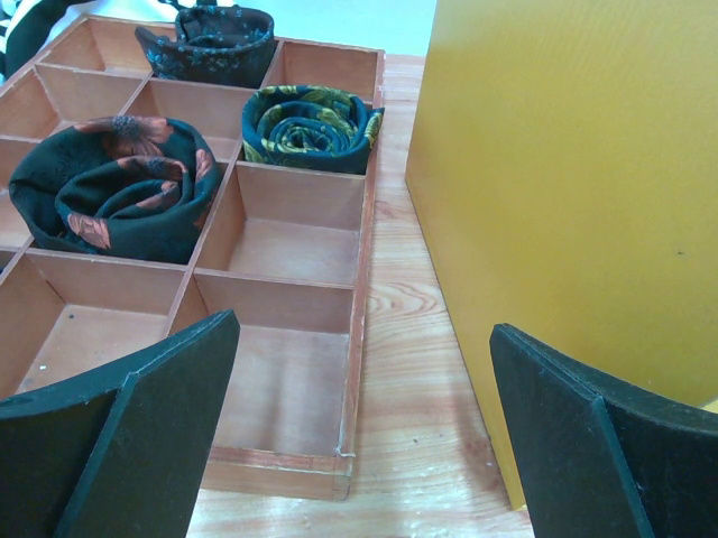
I want to know how far the surface at [554, 300] is from the camera. (Unit: cm)
Answer: 15.8 centimeters
how far the surface at [135, 420] from the surface at [190, 21]
(Unit: cm)
Answer: 36.8 centimeters
Looking at this photo, what's the depth of the surface at [371, 388] (cm)?
Answer: 23.6 centimeters
Check if the surface at [135, 420] is closer to camera than the surface at [45, 240].
Answer: yes
distance from the surface at [554, 300] to the surface at [371, 388] (cm)?
Answer: 11.5 centimeters
Give me the depth of the surface at [190, 21]. (Unit: cm)
Answer: 35.2 centimeters
